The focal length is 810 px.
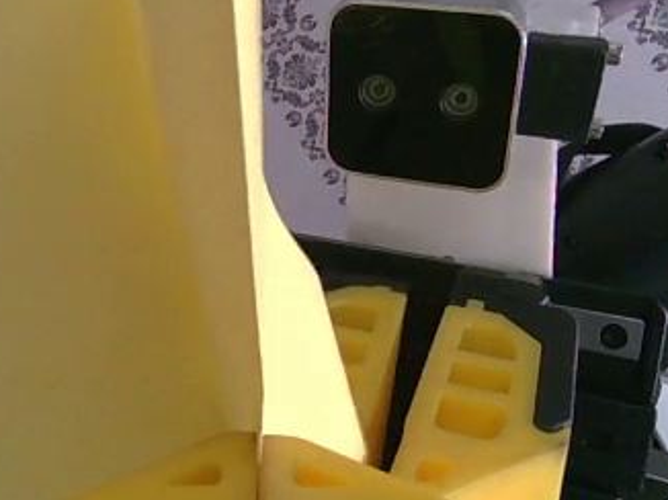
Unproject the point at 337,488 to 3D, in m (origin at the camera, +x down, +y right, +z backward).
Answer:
(0.023, 0.000, -0.081)

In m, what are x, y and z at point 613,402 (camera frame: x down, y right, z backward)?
(0.034, 0.062, -0.190)

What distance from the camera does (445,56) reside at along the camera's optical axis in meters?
0.174

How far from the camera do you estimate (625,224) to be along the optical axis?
0.826ft

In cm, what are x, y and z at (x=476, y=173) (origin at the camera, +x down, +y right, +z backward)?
(-1.8, 3.2, -18.6)

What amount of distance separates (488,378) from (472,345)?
0.013 m

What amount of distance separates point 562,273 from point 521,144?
8.2 centimetres

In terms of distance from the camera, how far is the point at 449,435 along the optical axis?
136 mm

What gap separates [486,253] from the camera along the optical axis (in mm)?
200

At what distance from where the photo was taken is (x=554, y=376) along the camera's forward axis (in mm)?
151

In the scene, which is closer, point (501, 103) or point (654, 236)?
point (501, 103)

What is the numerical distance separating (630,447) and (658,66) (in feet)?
1.734

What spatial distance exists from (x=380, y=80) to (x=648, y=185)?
113 millimetres

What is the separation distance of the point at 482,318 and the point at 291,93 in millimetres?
537

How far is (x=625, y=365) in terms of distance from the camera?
194 millimetres

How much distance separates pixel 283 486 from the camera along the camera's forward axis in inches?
3.15

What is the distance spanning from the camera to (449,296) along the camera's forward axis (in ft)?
0.575

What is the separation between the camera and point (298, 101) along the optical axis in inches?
26.79

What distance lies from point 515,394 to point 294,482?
0.073 meters
